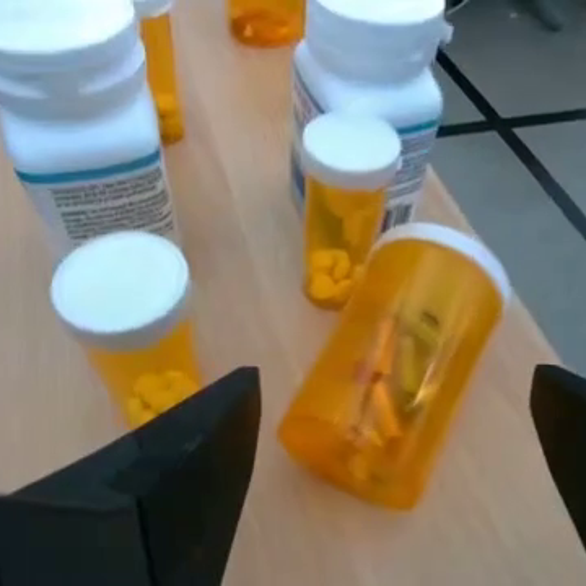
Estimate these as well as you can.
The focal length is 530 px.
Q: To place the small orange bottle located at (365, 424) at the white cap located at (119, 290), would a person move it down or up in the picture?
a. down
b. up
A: b
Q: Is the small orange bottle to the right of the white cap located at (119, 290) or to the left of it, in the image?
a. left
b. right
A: b
